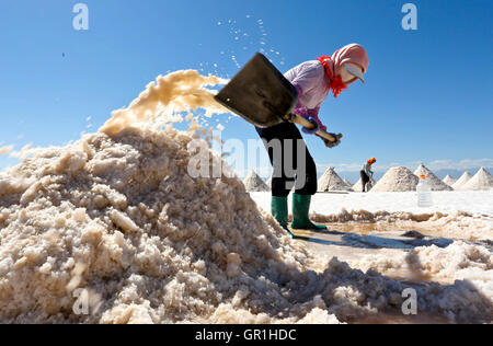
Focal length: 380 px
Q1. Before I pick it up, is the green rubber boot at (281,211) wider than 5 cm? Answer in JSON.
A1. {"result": true}

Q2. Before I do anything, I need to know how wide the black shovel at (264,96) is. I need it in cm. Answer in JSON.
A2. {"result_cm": 36.7}

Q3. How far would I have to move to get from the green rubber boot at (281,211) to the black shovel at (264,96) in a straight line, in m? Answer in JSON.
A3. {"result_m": 0.960}

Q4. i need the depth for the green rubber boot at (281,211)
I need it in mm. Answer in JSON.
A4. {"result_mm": 2953}

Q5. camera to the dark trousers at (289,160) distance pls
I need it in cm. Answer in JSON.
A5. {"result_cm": 296.0}

